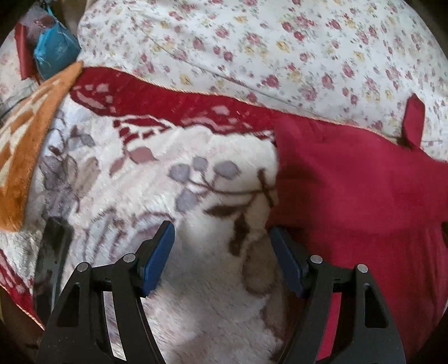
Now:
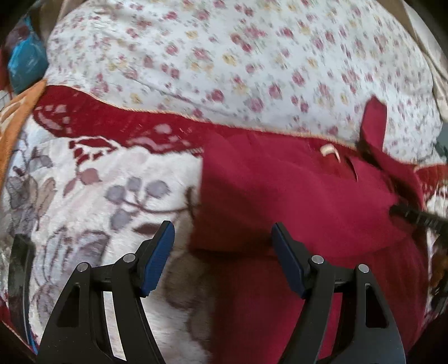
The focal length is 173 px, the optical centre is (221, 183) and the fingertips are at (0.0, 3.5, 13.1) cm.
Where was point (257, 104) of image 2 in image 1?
[311, 93]
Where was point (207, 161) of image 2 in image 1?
[282, 144]
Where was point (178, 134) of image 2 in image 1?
[237, 117]
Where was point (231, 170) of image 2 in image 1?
[302, 153]
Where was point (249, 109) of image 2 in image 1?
[303, 97]
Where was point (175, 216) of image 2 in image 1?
[250, 198]
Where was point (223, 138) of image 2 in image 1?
[292, 122]
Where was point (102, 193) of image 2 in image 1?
[162, 172]
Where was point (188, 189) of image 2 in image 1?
[260, 171]
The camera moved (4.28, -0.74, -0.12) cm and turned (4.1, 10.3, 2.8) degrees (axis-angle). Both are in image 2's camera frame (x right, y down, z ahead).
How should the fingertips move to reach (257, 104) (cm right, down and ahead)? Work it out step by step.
In image 1: (311, 93)
Lens distortion: too large to triangulate
Depth by eye ≈ 30.2 cm
Right of the camera ≈ 6.9 cm
Down from the camera ≈ -15.1 cm
From the fingertips = (right, down, depth) − fingertips = (6.9, -15.1, 30.2) − (0.0, 3.5, 13.1) = (6.9, -18.6, 17.1) cm
Between the fingers? no
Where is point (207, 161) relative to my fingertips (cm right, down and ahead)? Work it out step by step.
In image 1: (282, 144)
Lens distortion: too large to triangulate
Depth by eye ≈ 17.7 cm
Right of the camera = (x − centre x) × depth / focal length = (207 − 221) × 17.7 / 173 = -1.4 cm
Down from the camera = (y − centre y) × depth / focal length = (161 − 183) × 17.7 / 173 = -2.3 cm
From the fingertips = (right, down, depth) − fingertips = (-1.4, -2.3, 17.7) − (0.0, 3.5, 13.1) = (-1.4, -5.8, 4.6) cm
Between the fingers? no
